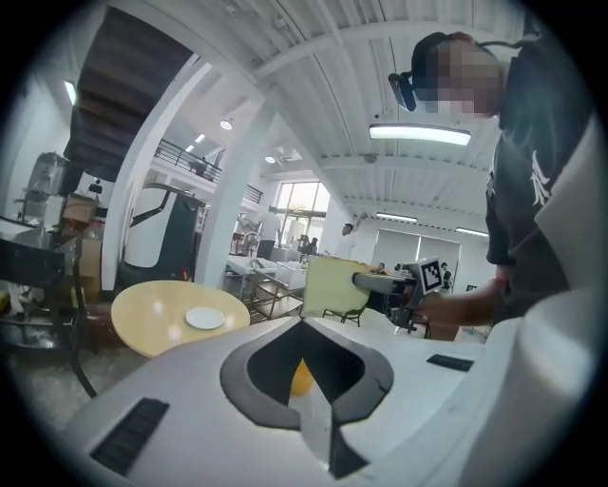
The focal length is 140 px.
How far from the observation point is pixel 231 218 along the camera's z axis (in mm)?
1202

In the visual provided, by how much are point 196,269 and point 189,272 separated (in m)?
0.25

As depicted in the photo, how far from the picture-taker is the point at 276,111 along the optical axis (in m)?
1.33

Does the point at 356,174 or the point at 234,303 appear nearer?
the point at 234,303

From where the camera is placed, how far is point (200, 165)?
5246mm

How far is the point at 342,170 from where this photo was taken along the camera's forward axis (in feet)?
9.15

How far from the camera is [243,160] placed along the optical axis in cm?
117.5

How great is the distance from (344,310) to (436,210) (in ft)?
14.76

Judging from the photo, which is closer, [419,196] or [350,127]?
[350,127]

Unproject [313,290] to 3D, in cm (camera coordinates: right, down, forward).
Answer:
(1.5, 8.6, 25.5)

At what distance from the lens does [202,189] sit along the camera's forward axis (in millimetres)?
5300

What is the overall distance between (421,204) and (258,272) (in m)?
4.15

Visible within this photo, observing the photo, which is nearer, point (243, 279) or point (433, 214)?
point (243, 279)

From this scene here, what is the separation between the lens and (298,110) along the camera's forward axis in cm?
151.8

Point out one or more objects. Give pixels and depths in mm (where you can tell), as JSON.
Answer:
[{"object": "yellow table", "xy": [142, 328]}, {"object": "bread", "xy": [332, 285], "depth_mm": 259}, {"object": "small white plate", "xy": [205, 318], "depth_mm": 454}]

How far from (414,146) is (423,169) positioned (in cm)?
40.5

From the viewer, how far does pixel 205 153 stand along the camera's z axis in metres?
5.54

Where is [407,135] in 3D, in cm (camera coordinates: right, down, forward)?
(111.1, -117.8, 114.1)
